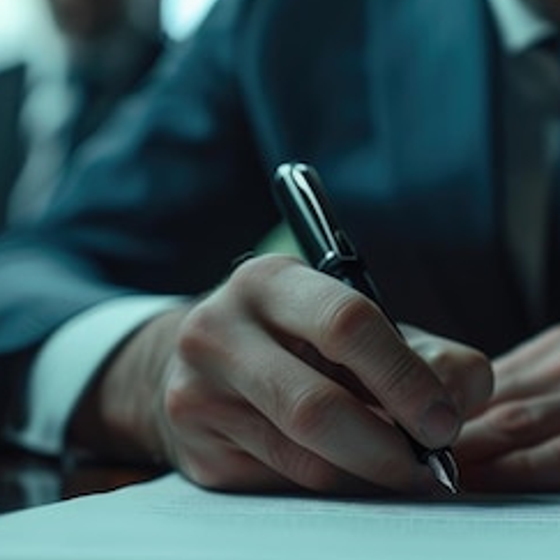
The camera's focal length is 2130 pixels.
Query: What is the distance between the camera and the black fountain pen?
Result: 58 centimetres.
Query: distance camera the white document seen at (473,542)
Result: Estimated at 47 centimetres.
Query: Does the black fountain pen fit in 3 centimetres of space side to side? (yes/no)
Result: yes
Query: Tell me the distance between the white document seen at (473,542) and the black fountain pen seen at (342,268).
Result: Around 13 centimetres.
